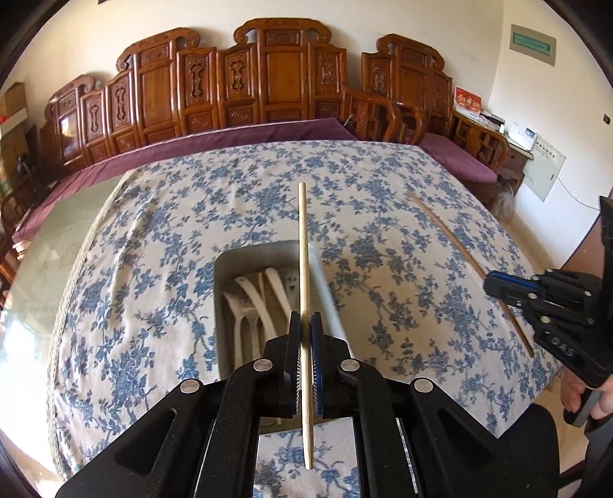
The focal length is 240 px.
ok so the point at (231, 265) and the point at (338, 85), which one is further away from the camera in this shot
=> The point at (338, 85) sits farther back.
Between the point at (414, 217) and the point at (126, 149), how much farther out is the latter?
=> It's 53.2cm deeper.
Is the point at (361, 249) in front of the point at (140, 198), as seen from the camera? Answer yes or no.
=> Yes.
Quick check: how far is the point at (414, 217) from the point at (140, 198)?
=> The distance is about 61.2cm.
